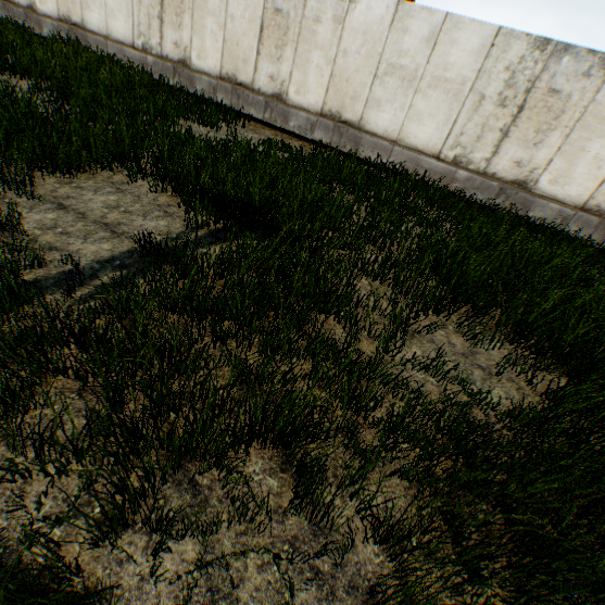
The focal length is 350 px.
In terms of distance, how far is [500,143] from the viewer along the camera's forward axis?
9.00m

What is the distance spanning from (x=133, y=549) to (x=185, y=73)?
13.4 metres

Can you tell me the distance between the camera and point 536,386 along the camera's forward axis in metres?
4.21

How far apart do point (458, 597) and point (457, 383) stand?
208 cm

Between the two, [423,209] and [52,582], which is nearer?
[52,582]

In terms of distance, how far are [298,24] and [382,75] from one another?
9.16 feet

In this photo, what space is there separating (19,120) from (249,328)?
6118 mm

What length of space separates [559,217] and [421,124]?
14.1 feet

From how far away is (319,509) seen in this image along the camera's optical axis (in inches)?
98.8

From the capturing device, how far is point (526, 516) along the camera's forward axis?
253cm

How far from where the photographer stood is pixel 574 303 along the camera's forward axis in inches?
212

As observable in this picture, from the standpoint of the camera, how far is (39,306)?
3282 mm

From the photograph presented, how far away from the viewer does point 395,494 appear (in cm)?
288

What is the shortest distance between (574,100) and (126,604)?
11296mm

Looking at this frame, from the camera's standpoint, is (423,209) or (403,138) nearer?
(423,209)

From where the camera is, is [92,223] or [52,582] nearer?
[52,582]

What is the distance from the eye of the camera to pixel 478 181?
376 inches

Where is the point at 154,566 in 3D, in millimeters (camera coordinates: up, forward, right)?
(-1603, 2099, -904)

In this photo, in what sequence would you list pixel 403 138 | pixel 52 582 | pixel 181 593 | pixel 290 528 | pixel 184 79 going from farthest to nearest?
pixel 184 79, pixel 403 138, pixel 290 528, pixel 181 593, pixel 52 582

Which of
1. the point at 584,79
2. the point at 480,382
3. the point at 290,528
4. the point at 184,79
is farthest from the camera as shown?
the point at 184,79

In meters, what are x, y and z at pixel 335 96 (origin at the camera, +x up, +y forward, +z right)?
(5.96, 9.97, 0.91)

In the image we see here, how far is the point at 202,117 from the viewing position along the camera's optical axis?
961 centimetres

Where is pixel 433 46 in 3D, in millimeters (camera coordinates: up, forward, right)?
(6287, 8574, 3194)
